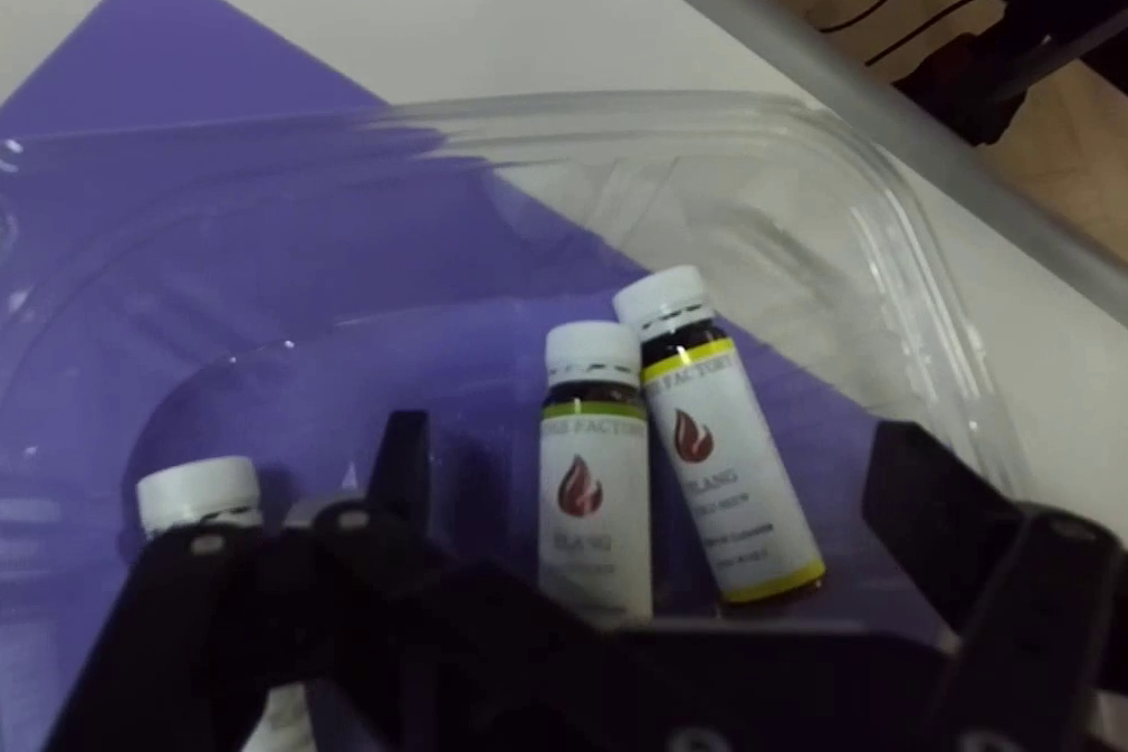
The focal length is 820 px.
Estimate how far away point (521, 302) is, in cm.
20.2
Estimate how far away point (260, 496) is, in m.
0.17
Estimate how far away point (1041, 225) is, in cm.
25.7
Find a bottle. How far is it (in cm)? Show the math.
Location: (760, 546)
Opposite edges: (653, 274), (778, 594)
Span in the image = √((778 − 653)² + (594 − 274)²) = 344 px
Physical span ≈ 7.7 cm
Depth = focal length × physical span ÷ span in the image = 820 × 7.7 ÷ 344 = 18.4 cm
